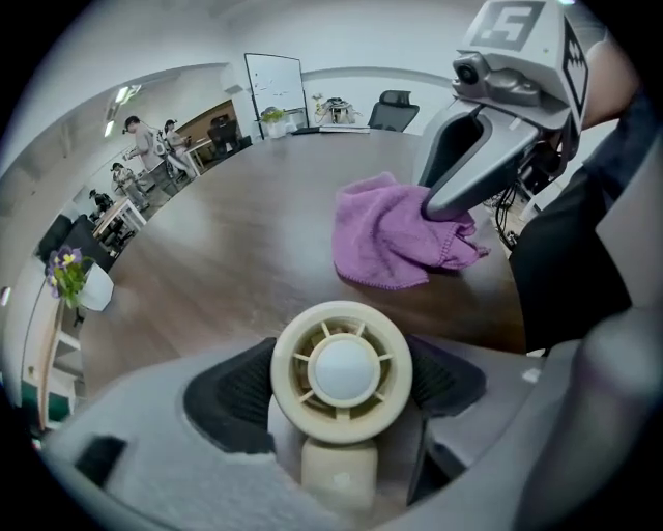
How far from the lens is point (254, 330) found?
122mm

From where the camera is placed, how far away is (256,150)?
0.486 metres

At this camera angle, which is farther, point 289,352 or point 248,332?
point 248,332

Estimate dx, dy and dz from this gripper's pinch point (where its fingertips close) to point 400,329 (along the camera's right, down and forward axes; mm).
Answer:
(44, 1, 7)

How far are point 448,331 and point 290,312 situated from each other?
138 millimetres

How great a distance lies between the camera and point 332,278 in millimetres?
149

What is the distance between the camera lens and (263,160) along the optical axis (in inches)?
15.44

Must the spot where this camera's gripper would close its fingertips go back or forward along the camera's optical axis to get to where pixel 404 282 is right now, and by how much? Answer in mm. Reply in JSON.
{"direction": "forward", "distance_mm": 28}

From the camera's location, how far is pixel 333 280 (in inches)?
5.82

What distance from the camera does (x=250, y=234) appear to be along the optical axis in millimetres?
194

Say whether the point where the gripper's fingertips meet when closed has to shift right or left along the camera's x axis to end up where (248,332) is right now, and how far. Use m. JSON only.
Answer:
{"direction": "left", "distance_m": 0.086}

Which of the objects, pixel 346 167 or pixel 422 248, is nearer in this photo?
pixel 422 248

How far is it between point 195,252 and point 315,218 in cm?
18.5

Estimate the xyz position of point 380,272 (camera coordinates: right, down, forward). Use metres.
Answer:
(0.040, 0.009, 0.140)

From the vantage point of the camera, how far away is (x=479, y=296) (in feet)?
0.411

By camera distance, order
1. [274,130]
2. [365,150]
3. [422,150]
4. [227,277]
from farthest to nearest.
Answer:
[274,130]
[365,150]
[227,277]
[422,150]

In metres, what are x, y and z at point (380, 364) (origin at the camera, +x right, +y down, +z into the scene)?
(0.023, 0.053, 0.072)

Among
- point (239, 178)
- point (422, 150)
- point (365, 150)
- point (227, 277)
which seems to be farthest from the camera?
point (365, 150)

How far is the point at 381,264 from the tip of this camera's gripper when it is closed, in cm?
6.8

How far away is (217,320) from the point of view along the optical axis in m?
0.126

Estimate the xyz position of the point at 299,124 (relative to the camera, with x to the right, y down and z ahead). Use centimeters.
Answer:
(-66.1, -246.9, 223.7)

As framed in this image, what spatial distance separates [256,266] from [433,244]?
0.578ft

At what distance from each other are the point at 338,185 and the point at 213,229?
8.64 inches

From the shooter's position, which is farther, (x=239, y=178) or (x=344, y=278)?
(x=239, y=178)

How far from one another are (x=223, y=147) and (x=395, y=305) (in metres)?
3.332

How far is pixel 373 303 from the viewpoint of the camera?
132 millimetres

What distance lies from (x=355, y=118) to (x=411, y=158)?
2.867 m
